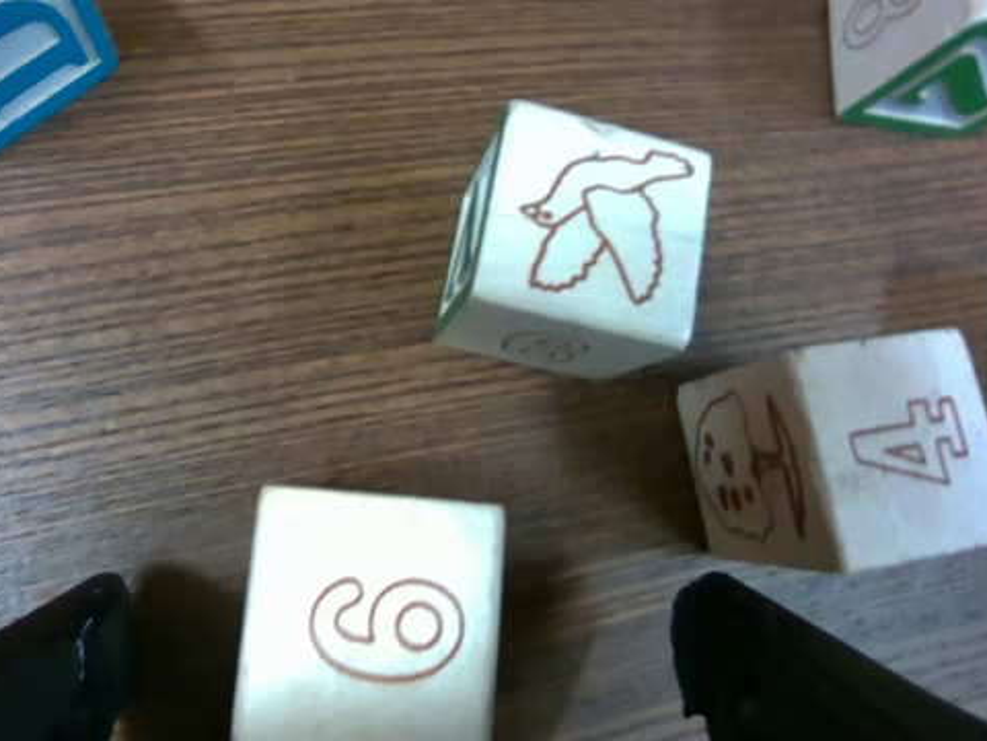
The pale cube @ x=377, y=567 is not as close as the circle @ x=545, y=348 to which side edge of the photo, left or right? Answer in JSON.
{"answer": "right"}
Would light from a torch held at the pale cube @ x=377, y=567 have to travel left or right across the picture to reach the white cube @ x=576, y=256? Answer in JSON.
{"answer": "right"}
